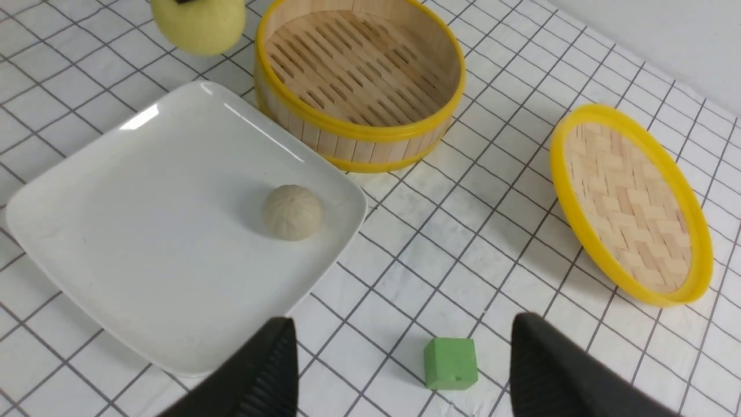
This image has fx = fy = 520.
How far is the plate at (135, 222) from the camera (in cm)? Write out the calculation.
Real span ≈ 24.0 cm
Edges: (93, 318), (272, 121)
Span in the image = √((272 − 93)² + (318 − 121)²) = 266 px
Distance = focal length × real span ÷ span in the image = 520 × 24.0 ÷ 266 = 46.9 cm
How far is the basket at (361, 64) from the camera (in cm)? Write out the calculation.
Real span ≈ 21.5 cm
Edges: (255, 86), (463, 86)
Span in the image = 463 − 255 = 208 px
Distance = focal length × real span ÷ span in the image = 520 × 21.5 ÷ 208 = 53.8 cm
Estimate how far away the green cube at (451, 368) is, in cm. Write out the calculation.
Real span ≈ 4.1 cm
Edges: (451, 338), (451, 390)
Span in the image = 390 − 338 = 52 px
Distance = focal length × real span ÷ span in the image = 520 × 4.1 ÷ 52 = 41.0 cm
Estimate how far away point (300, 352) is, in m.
0.435
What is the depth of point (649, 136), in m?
0.605
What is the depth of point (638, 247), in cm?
54.3
